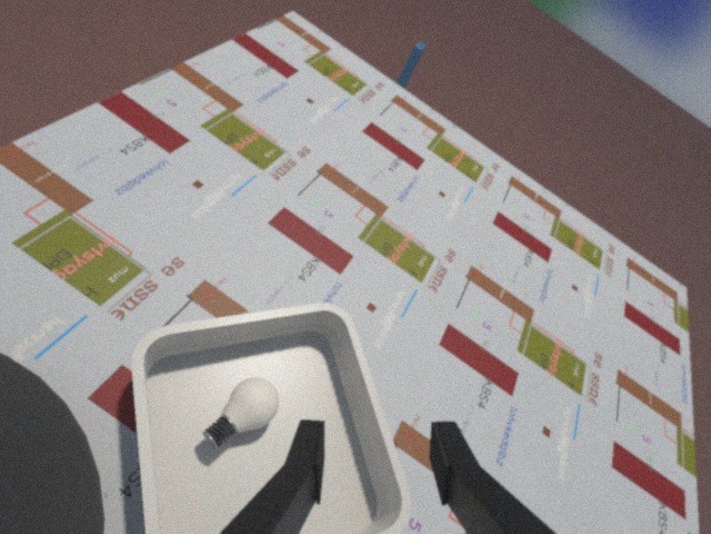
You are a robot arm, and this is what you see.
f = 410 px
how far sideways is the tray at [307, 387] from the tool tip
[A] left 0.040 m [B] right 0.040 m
A
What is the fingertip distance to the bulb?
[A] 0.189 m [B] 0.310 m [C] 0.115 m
C
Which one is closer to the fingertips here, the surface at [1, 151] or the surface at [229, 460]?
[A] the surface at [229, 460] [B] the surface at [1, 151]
A
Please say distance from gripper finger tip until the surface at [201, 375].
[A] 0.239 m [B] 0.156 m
B
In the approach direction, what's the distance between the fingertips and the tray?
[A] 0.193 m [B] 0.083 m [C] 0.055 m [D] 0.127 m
D
